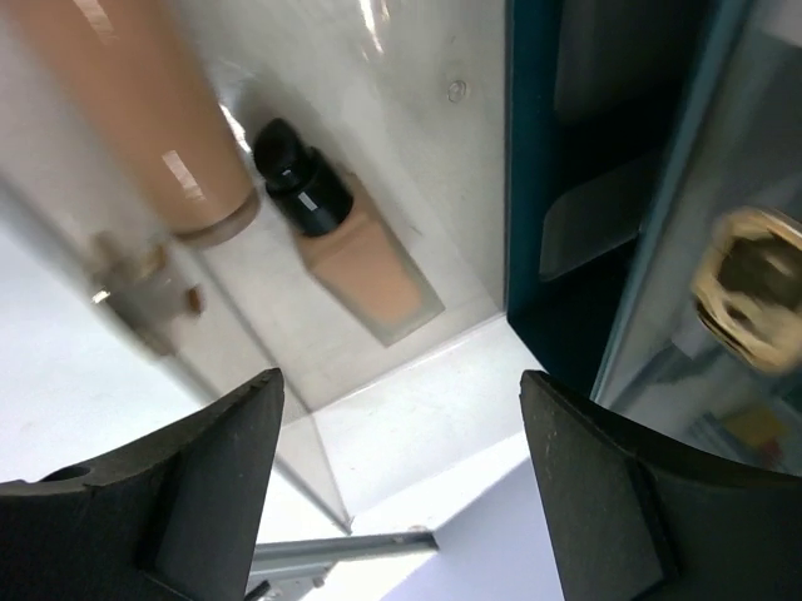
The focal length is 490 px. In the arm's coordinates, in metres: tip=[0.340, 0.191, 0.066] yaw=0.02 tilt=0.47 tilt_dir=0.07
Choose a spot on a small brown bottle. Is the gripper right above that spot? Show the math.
Small brown bottle: pixel (348, 249)
Where the gripper would land: (344, 289)
Error right in the image ≈ 0.003 m
Error up in the image ≈ 0.017 m
Image right, in the arm's axes = (cos(yaw), sin(yaw)) = (cos(0.02), sin(0.02)) = (1.000, 0.020)
Image up, in the arm's axes = (-sin(yaw), cos(yaw)) = (-0.020, 1.000)
Move = error right × image right + error up × image up = 0.003 × (1.000, 0.020) + 0.017 × (-0.020, 1.000) = (0.003, 0.017) m
New position = tip + move = (0.340, 0.191) + (0.003, 0.017) = (0.343, 0.208) m
Distance to move = √(0.003² + 0.017²) = 0.017 m
Lined up (within 0.02 m)? 0.017 < 0.02, so yes
